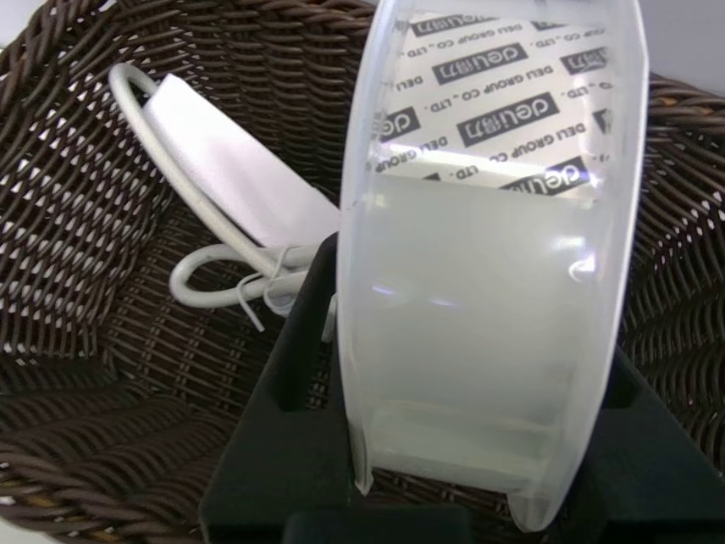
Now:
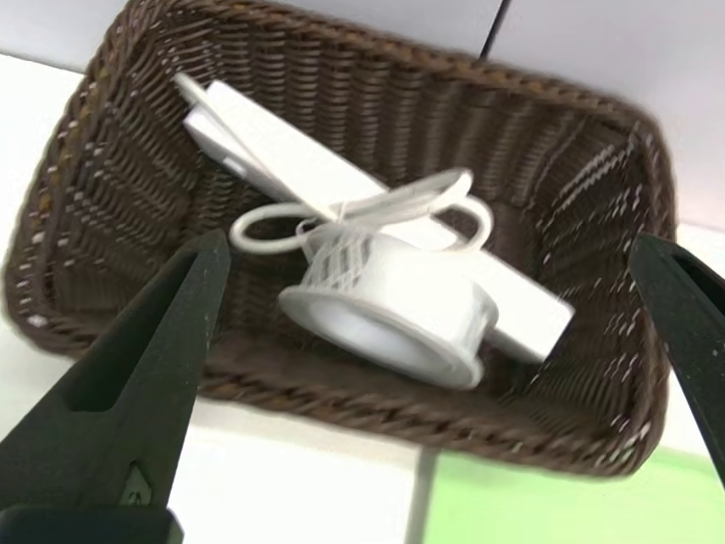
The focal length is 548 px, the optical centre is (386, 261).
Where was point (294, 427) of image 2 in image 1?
hidden
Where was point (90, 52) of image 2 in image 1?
hidden
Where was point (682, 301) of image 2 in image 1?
on the gripper
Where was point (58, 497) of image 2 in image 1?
on the gripper
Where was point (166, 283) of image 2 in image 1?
on the gripper
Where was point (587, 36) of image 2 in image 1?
out of view
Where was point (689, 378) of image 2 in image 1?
on the gripper
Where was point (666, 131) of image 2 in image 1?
out of view
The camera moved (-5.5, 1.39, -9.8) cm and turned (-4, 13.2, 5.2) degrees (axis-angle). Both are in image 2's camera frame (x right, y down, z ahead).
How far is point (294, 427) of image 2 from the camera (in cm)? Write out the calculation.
Match in image 1: hidden, so can't triangulate
Depth ≈ 32.2 cm
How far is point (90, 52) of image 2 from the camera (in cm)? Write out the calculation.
Match in image 1: hidden, so can't triangulate
Depth ≈ 37.0 cm
